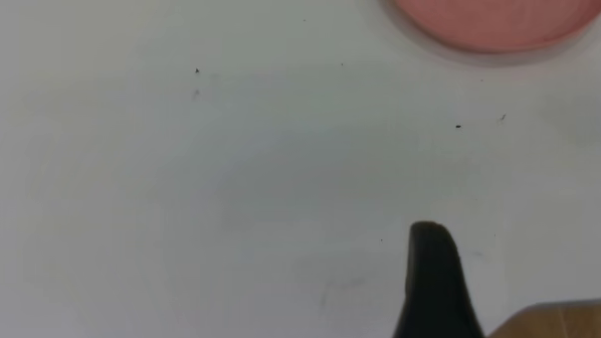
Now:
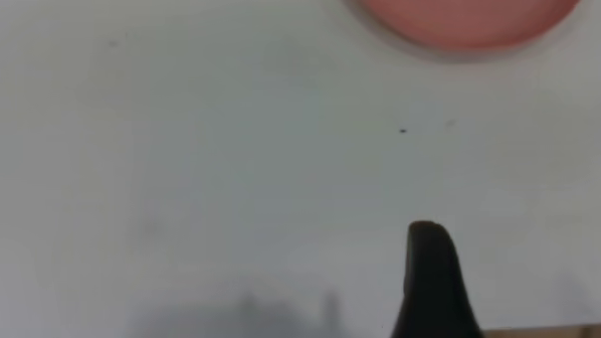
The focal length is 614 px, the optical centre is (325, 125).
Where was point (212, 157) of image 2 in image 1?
[291, 158]
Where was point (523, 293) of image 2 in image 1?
[599, 266]
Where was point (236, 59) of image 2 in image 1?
[308, 77]
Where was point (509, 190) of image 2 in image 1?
[572, 172]
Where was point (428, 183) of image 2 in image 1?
[492, 170]
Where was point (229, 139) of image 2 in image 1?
[305, 142]
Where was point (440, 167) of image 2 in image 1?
[503, 155]
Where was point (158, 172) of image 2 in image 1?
[245, 173]
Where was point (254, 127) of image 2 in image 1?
[327, 131]
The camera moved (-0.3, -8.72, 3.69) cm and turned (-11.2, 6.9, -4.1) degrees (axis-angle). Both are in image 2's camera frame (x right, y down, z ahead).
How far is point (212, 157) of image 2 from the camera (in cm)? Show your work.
Match in image 1: (291, 158)
Lens distortion: small
Without the rotation = (291, 158) rotated by (11.2, -6.9, 4.1) degrees = (217, 32)
Disparity in y = 32 - 157 = -125 px
Pixels from centre = 32 - 125 = -93 px
Depth = (focal length * move down - pixels from centre * move ahead) / disparity = (614 * (-8.72) - (-93) * 3.69) / (-125) = (-5354.08 - (-343.17)) / (-125) = -5010.91 / (-125) = 40.1 cm
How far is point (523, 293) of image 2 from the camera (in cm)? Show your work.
Match in image 1: (599, 266)
Lens distortion: small
Without the rotation = (599, 266) rotated by (11.2, -6.9, 4.1) degrees = (503, 155)
Disparity in y = 155 - 293 = -138 px
Pixels from centre = 155 - 125 = 30 px
Depth = (focal length * move down - pixels from centre * move ahead) / disparity = (614 * (-8.72) - 30 * 3.69) / (-138) = (-5354.08 - 110.7) / (-138) = -5464.78 / (-138) = 39.6 cm
